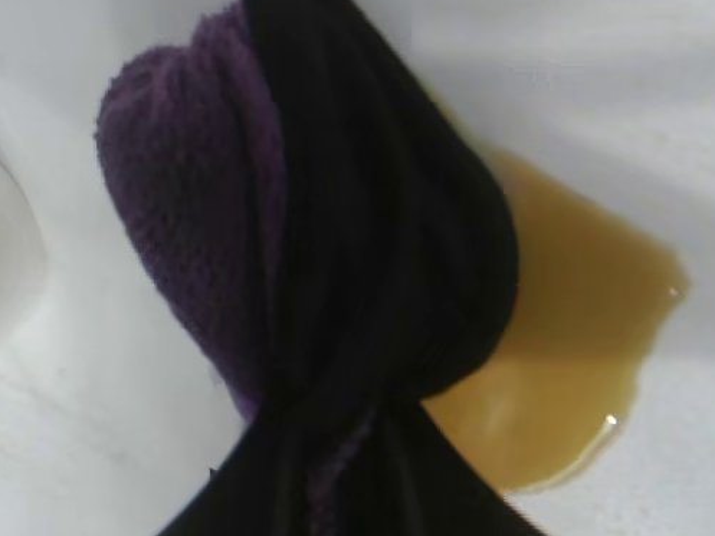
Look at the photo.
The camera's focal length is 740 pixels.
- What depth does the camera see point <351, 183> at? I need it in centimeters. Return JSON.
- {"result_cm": 11.1}
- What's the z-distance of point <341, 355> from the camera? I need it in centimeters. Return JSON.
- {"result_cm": 11.1}
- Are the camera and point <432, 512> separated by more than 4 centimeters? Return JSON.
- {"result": true}
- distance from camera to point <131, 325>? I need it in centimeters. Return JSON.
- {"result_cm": 15.9}
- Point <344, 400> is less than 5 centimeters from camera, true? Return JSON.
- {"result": false}
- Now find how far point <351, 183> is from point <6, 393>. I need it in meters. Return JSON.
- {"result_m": 0.116}
